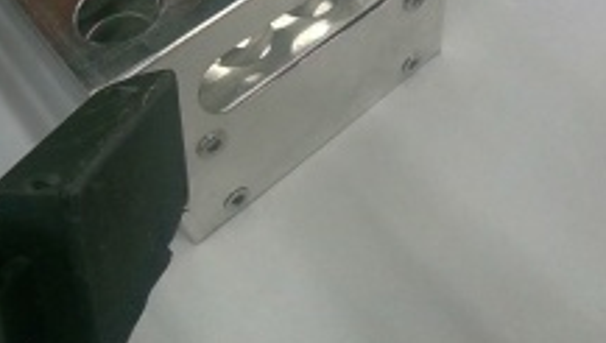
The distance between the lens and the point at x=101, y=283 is 0.08 m.
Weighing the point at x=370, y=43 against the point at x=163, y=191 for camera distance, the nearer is the point at x=163, y=191.
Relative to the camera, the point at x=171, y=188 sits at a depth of 0.10 m.
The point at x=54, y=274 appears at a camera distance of 0.07 m.
